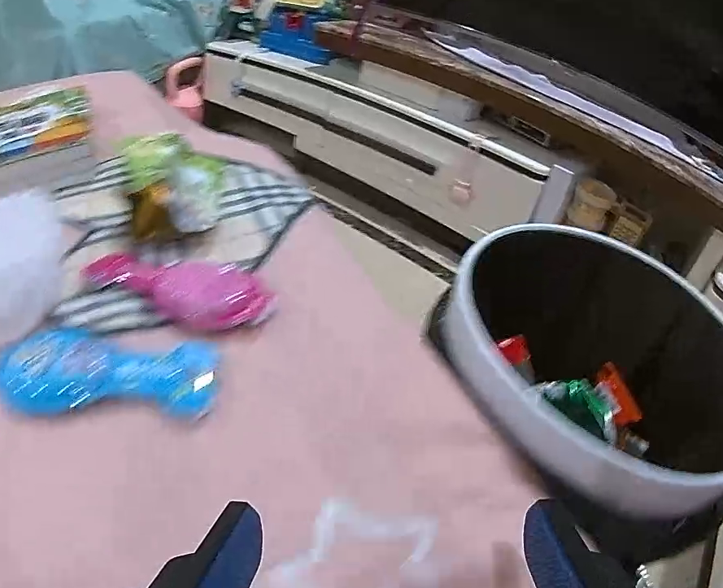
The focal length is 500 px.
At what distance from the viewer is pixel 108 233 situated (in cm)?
28.1

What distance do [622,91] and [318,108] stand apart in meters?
0.768

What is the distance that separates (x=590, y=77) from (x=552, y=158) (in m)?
0.240

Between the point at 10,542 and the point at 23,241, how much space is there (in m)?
0.130

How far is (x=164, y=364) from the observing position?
20.2 centimetres

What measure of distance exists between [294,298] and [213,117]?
1.572 metres

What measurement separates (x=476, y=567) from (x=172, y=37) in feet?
5.563

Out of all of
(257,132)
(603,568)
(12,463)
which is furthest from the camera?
(257,132)

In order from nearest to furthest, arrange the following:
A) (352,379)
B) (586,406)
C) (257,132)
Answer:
(352,379) < (586,406) < (257,132)

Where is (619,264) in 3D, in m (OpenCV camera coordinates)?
(0.180, -0.026, 0.322)

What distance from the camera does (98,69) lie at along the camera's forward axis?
1.273m

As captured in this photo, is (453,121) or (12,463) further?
(453,121)

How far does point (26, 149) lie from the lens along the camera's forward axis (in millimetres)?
308

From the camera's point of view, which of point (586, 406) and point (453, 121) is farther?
point (453, 121)

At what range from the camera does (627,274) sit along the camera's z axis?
32.2 cm

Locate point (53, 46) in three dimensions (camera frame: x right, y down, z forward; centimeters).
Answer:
(-92.8, -79.7, 118.3)

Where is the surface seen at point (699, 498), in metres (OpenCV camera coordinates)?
(0.153, 0.086, 0.175)

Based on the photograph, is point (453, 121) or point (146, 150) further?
point (453, 121)

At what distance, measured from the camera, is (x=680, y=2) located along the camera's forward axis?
802 mm

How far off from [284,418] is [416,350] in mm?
74

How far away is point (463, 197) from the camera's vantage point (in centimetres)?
113.5

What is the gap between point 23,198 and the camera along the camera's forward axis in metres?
0.203

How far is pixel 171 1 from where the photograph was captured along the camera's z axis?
1331mm
